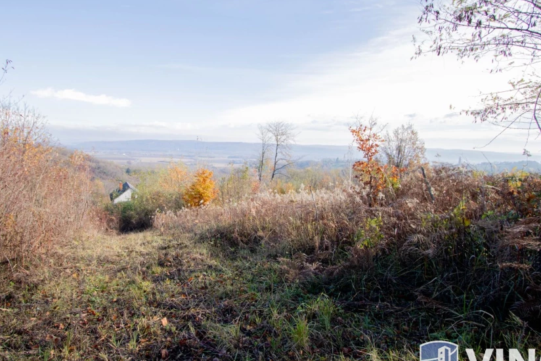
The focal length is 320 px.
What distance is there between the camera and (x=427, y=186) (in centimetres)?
524

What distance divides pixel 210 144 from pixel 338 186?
35.0ft

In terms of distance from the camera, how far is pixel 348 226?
5035 millimetres

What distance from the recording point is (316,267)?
4.46 meters

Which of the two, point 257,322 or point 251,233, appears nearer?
point 257,322

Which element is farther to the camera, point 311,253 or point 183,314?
point 311,253

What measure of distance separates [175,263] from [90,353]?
2218 mm

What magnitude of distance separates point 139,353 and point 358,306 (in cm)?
227

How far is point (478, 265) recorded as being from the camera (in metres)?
3.52

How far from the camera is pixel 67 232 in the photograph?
6.17m

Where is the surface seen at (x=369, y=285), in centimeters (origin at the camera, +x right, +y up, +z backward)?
(114, -122, -393)

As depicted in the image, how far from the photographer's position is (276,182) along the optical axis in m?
20.9

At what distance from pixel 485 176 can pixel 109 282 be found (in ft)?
18.7

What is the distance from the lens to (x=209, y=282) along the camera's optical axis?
4.44m

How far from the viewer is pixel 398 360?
270cm

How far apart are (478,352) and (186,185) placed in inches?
686

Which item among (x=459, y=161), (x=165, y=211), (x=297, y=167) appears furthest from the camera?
(x=297, y=167)

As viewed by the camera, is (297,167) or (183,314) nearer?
(183,314)

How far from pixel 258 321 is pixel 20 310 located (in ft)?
8.94

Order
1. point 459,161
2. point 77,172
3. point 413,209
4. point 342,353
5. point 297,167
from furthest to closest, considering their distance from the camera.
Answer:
point 297,167 > point 77,172 > point 459,161 > point 413,209 > point 342,353

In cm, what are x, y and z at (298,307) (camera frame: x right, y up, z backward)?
(29, -138, -360)

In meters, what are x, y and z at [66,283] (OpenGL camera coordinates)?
(-2.81, -1.42, -4.26)

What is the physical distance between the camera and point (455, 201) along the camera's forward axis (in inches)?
189
